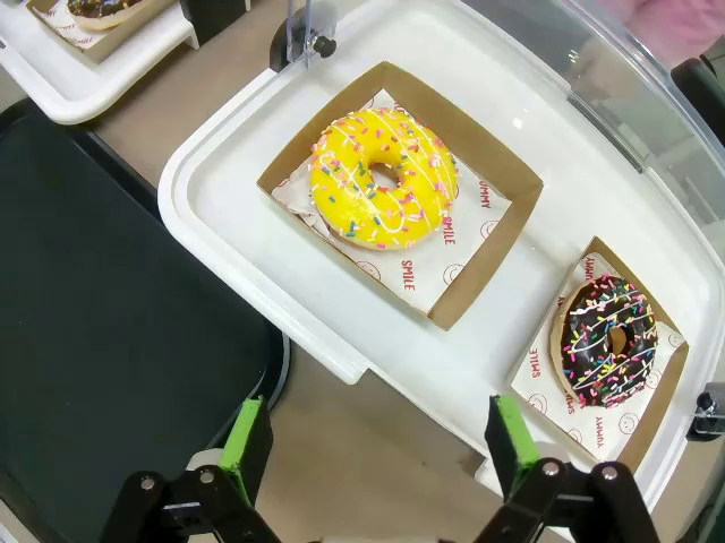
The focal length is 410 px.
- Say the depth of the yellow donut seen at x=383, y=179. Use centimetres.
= 25.4
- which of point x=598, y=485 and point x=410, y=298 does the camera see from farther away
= point x=410, y=298
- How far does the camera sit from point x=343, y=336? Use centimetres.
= 25.0
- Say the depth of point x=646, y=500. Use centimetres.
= 24.6
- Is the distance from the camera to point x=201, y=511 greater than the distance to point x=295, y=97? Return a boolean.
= false
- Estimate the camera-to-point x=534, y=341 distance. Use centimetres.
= 25.9
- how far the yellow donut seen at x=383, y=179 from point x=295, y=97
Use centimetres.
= 9.2
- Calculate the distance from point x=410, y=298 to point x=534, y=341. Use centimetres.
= 9.1
